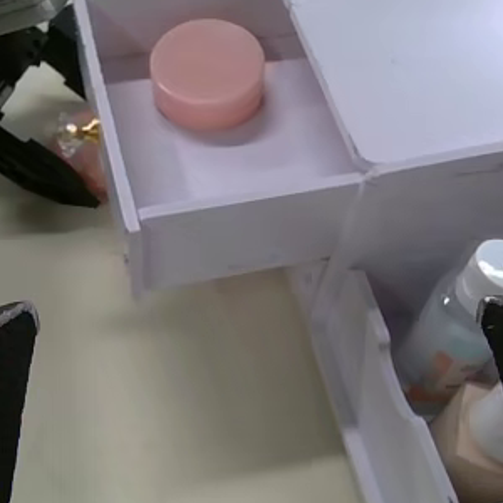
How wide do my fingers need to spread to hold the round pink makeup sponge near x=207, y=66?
4.9cm.

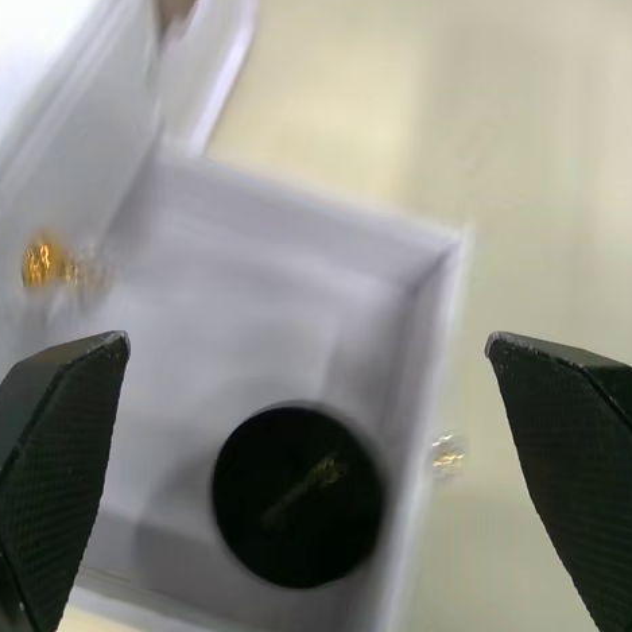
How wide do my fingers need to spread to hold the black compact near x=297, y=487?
4.6cm.

